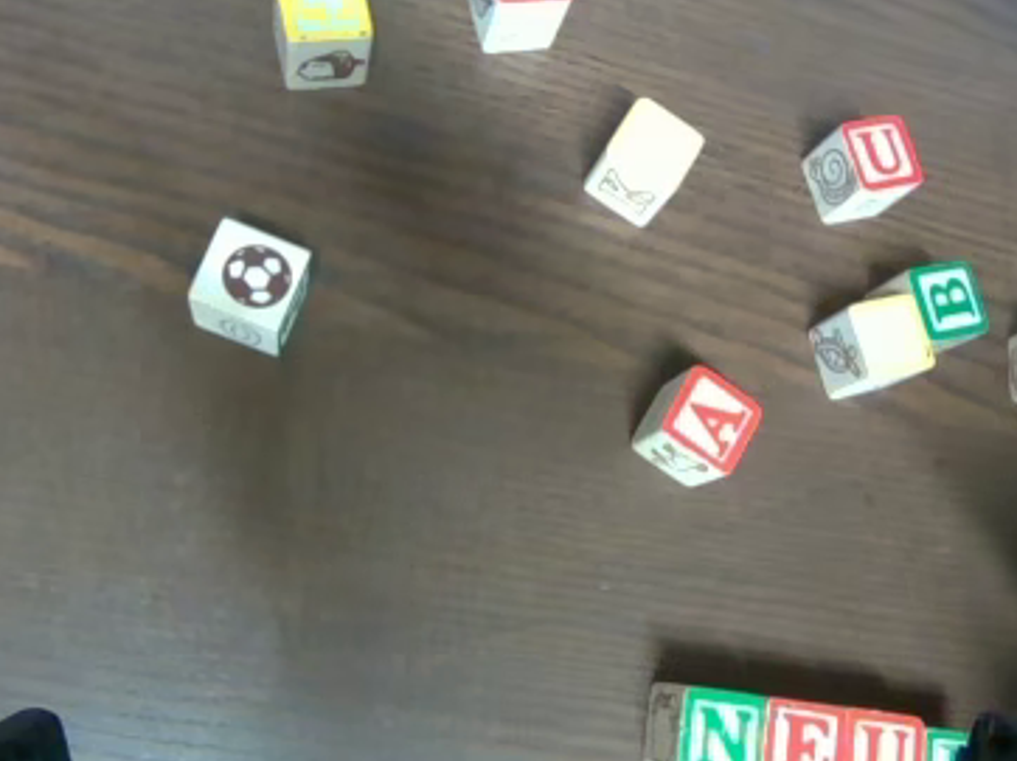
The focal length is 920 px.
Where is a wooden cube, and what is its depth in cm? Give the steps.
Pixel: (633, 178)
Opposite edges: (614, 208), (675, 117)
Span in pixels = √((675 - 614)² + (208 - 117)²) = 110 px
True span ≈ 4.0 cm
Distance = focal length · true span / span in pixels = 920 · 4.0 / 110 = 33.5 cm
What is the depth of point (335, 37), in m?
0.312
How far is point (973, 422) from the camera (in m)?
0.380
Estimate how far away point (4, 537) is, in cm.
28.5
